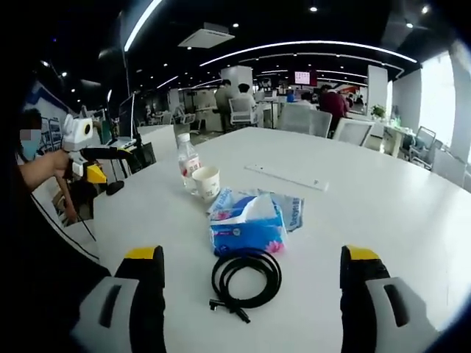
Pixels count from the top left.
the cup located at (203, 173) len = 9.3 cm
